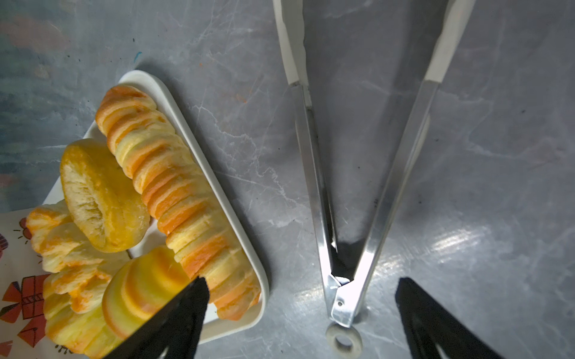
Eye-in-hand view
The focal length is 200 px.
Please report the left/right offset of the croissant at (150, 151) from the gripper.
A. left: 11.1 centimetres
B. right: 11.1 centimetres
A.
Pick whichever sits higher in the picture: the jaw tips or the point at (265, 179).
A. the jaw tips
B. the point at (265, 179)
B.
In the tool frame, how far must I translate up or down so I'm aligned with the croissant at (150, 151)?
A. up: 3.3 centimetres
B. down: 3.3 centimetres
A.
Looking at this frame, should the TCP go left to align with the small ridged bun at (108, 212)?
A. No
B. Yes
B.
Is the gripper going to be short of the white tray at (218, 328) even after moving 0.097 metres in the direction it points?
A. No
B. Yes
A.
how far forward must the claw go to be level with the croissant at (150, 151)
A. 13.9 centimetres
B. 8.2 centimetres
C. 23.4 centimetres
B.
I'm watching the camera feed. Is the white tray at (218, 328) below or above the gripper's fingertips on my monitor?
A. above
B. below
B.
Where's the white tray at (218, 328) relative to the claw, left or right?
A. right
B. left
B.
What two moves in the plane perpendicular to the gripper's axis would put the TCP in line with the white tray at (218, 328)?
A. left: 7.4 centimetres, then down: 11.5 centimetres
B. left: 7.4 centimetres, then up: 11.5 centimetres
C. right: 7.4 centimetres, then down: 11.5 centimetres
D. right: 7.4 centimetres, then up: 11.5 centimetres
A.
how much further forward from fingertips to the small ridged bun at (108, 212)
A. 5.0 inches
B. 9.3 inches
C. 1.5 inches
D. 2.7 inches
D.
